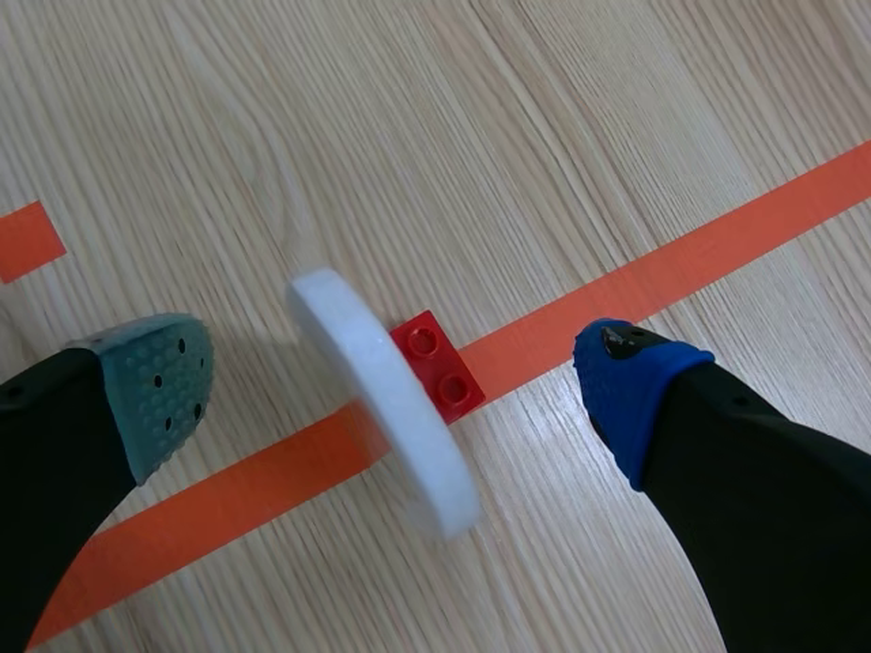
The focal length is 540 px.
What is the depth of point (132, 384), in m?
0.10
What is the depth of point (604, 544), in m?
0.18
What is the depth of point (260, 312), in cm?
17.8
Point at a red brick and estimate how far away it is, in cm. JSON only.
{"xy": [438, 365], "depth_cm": 18.2}
